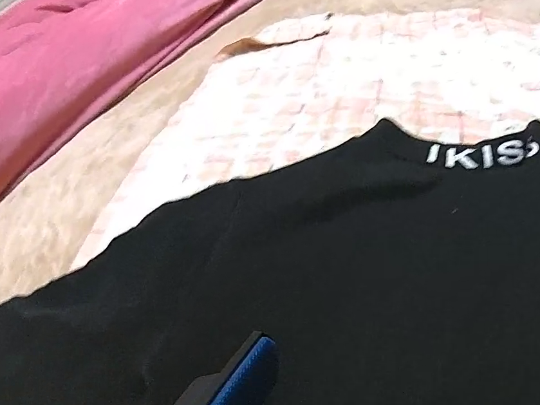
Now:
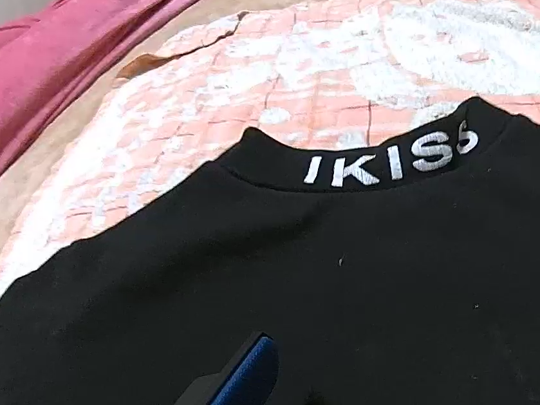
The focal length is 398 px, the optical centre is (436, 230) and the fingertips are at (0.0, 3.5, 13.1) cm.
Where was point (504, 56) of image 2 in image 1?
out of view
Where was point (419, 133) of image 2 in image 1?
[504, 139]
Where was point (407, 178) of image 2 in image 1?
[494, 168]
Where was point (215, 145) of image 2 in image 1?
[344, 126]
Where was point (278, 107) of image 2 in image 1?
[388, 104]
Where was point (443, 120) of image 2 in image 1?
[519, 133]
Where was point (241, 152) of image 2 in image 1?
[381, 134]
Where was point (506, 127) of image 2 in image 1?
out of view
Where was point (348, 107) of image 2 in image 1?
[444, 112]
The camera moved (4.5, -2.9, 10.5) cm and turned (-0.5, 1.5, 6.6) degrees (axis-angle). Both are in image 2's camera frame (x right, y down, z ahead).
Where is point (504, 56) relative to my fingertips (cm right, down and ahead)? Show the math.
In image 1: out of view, so can't triangulate
Depth ≈ 31.7 cm
Right of the camera ≈ 5.8 cm
Down from the camera ≈ -14.9 cm
From the fingertips = (right, down, depth) − fingertips = (5.8, -14.9, 31.7) − (0.0, 3.5, 13.1) = (5.8, -18.4, 18.6) cm
If I closed now, would that point be between the fingertips? no
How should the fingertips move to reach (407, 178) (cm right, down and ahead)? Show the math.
In image 1: (494, 168)
Lens distortion: small
With the camera's turn undone = (494, 168) rotated by (0.5, -1.5, -6.6) degrees = (476, 159)
Disparity in x = 476 − 407 = 69 px
Pixels from centre = 476 − 436 = 40 px
Depth = (focal length × move right − pixels from centre × move ahead) / disparity = (398 × 4.5 − 40 × 10.5) / 69 = (1791 − 420) / 69 = 1371 / 69 = 19.9 cm
Right of the camera = (x − centre x) × depth / focal length = (407 − 436) × 19.9 / 398 = -1.4 cm
Down from the camera = (y − centre y) × depth / focal length = (178 − 230) × 19.9 / 398 = -2.6 cm
From the fingertips = (right, down, depth) − fingertips = (-1.4, -2.6, 19.9) − (0.0, 3.5, 13.1) = (-1.4, -6.1, 6.8) cm
If I closed now, would that point be between the fingertips? no
